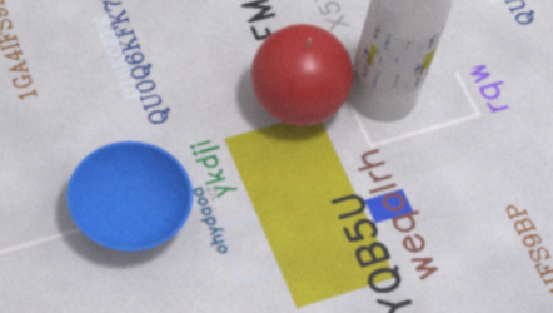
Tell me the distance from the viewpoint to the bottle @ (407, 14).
around 0.951 m
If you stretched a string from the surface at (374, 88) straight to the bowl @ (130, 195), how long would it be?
around 0.213 m
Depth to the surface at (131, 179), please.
around 1.013 m
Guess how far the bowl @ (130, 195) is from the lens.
around 1.005 m
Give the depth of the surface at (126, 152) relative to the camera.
around 1.009 m
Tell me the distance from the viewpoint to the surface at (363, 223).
around 1.019 m
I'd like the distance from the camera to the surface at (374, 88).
around 1.035 m
